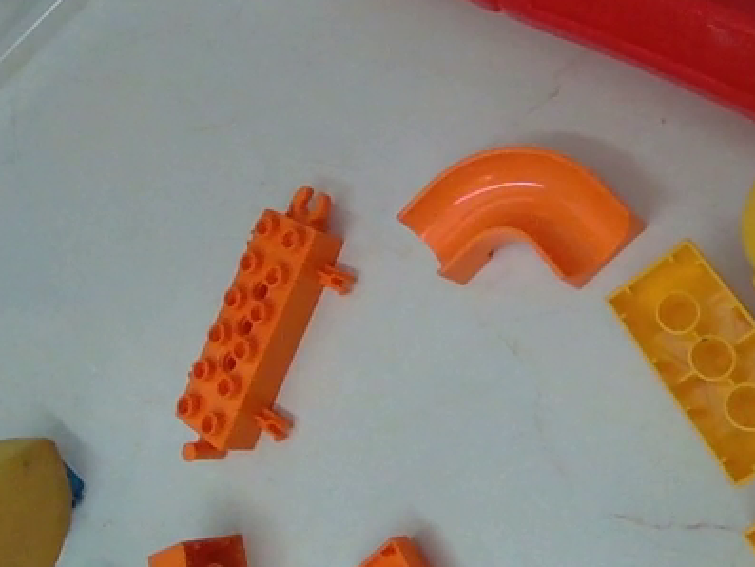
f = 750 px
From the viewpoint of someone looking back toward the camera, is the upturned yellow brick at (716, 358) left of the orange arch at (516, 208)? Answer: yes
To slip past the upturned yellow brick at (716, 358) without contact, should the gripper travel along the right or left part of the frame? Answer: left
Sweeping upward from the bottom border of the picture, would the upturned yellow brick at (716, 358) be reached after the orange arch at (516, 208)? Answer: no
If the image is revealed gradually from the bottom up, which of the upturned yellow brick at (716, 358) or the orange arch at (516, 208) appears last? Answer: the orange arch
